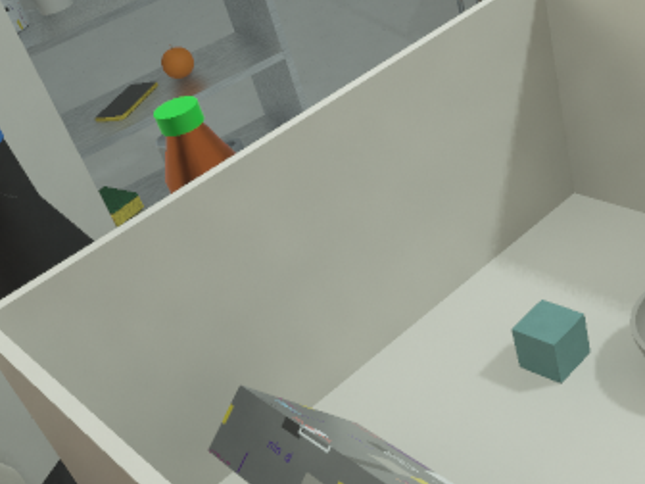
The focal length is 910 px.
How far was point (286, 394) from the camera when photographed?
53.7 cm

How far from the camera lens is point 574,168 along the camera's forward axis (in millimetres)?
646

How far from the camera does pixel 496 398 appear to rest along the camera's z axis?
0.512 m

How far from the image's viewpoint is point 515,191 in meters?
0.617

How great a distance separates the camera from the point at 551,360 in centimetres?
50.0

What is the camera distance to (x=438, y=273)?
0.591 m

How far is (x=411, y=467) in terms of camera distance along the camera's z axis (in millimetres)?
433

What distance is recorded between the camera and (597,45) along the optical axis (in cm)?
56.9

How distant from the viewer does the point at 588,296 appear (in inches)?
22.07

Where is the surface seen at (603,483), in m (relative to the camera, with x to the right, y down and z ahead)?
(0.141, 0.121, 0.441)
